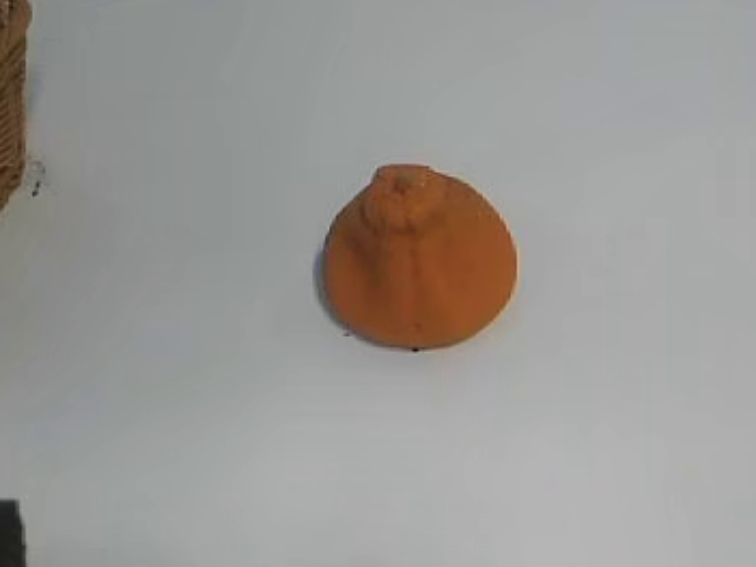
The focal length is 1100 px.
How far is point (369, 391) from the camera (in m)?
0.504
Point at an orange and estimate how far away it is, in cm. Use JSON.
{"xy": [418, 257], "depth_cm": 49.9}
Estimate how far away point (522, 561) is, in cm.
43.8
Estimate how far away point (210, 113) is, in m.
0.662
